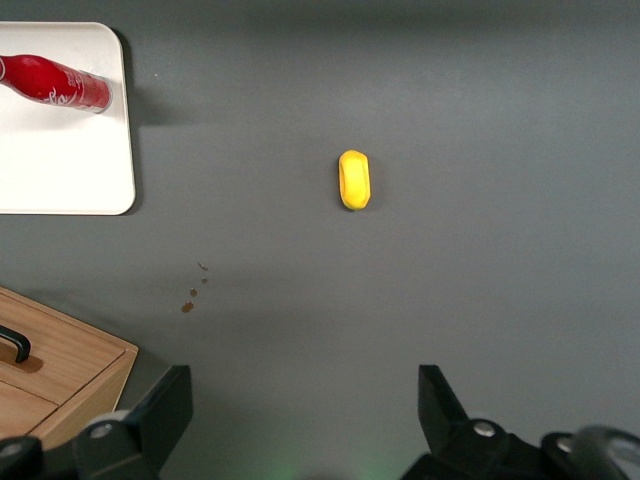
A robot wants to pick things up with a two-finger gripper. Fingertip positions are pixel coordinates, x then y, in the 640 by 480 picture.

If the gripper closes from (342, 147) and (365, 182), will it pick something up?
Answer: No

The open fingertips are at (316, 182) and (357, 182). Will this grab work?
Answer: No

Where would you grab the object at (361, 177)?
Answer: [[333, 181], [375, 179]]

